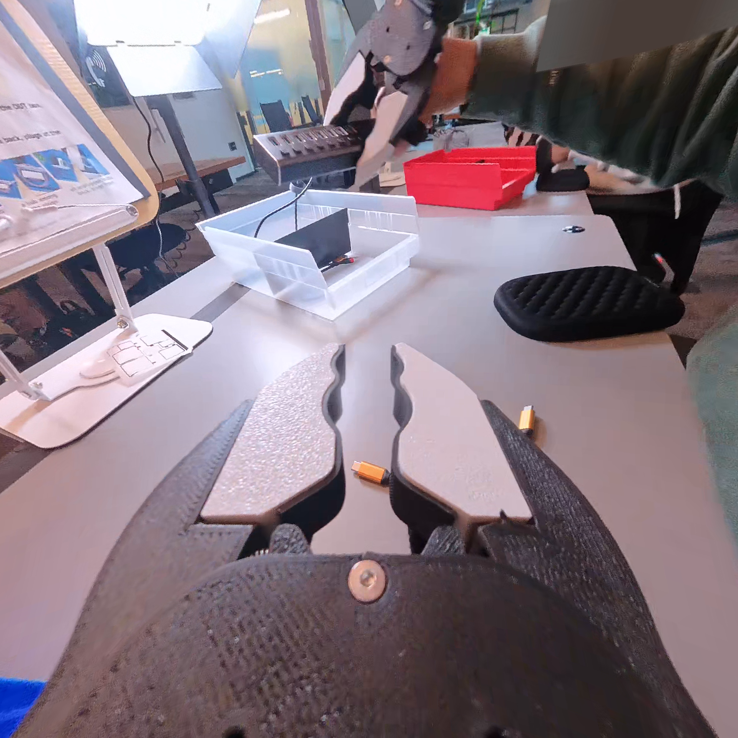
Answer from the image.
Operator: Of the two, the red bin at pixel (471, 180) and the hub at pixel (307, 153), which is closest to the camera?
Robot: The hub.
Operator: Of the two, the orange USB plug at pixel (369, 471) and the surface at (122, 305), which is closest to the camera?
Robot: The orange USB plug at pixel (369, 471).
Operator: Of the two, the white document stand at pixel (80, 359) and the surface at (168, 150), which is closest to the camera?
Robot: The white document stand at pixel (80, 359).
Operator: Of the two, the surface at (635, 283) and the surface at (597, 120), which is closest to the camera?
Robot: The surface at (597, 120).
